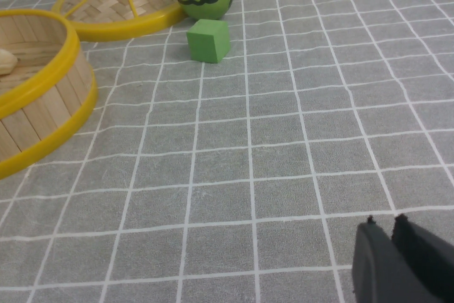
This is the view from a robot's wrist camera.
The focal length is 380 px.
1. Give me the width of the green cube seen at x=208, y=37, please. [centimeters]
4.9cm
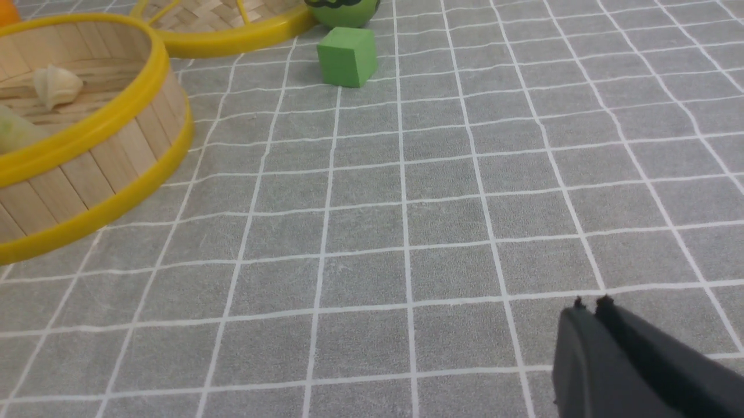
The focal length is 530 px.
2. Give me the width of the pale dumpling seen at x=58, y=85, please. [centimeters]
3.3cm
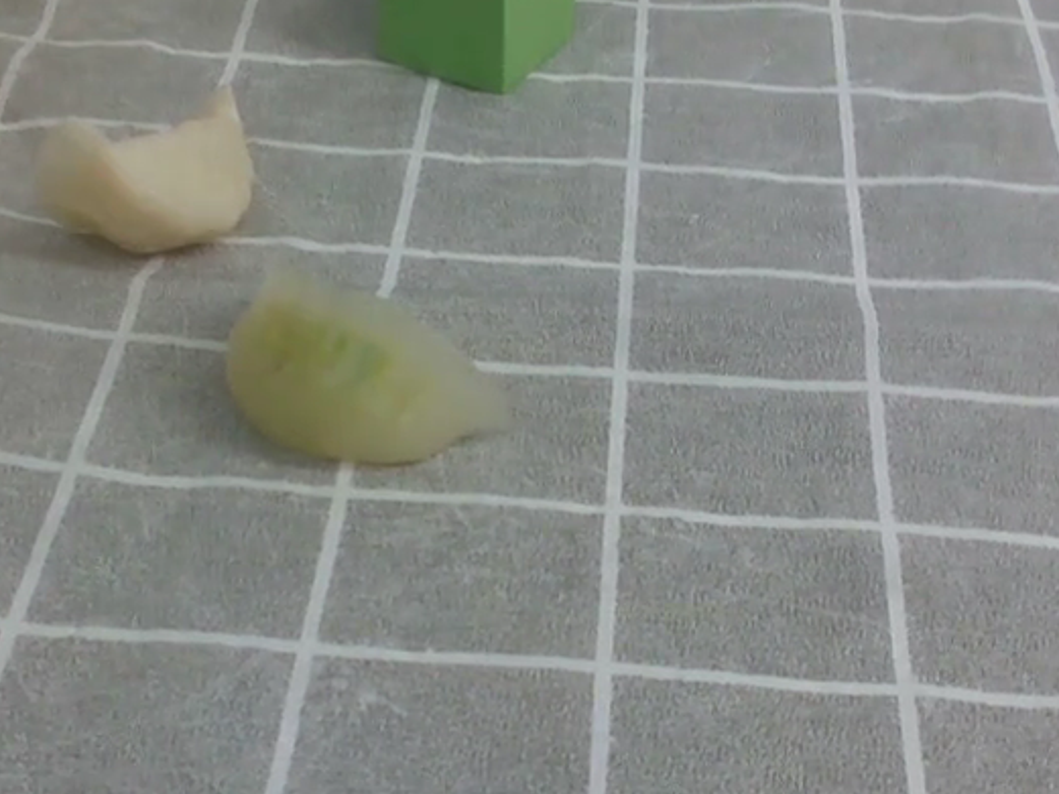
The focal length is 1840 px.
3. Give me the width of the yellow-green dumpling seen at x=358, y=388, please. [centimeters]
3.0cm
